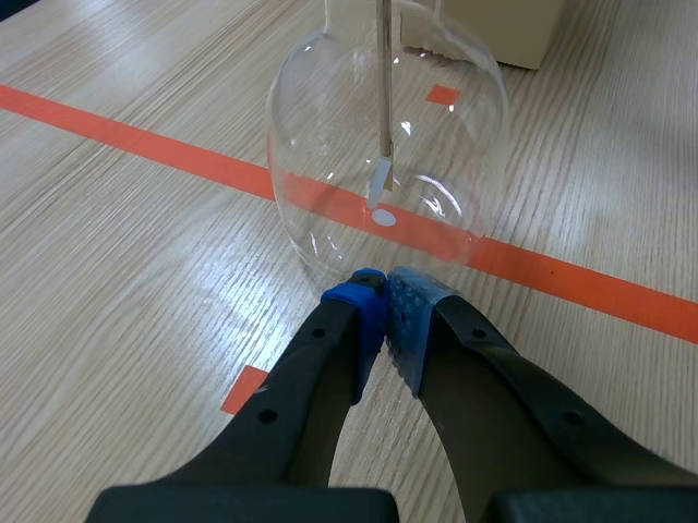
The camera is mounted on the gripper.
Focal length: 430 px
How far away from the viewer does the spot at pixel column 121, row 35 sit?
Answer:
33.7 centimetres
Let me check the distance from the spot at pixel column 642, row 45 to the spot at pixel column 676, row 75.
Answer:
3.7 centimetres
The spot at pixel column 676, row 75 is how far from the camera?
Answer:
26.5 centimetres
farther from camera: the spot at pixel column 56, row 244 than the spot at pixel column 50, row 478?
Answer:
Yes
How far away does the spot at pixel column 64, row 331 sit from the point where this was shot?
Answer:
19.0 centimetres
What depth would a depth sensor at the camera report for the spot at pixel column 271, row 181?
Answer:
23.5 centimetres
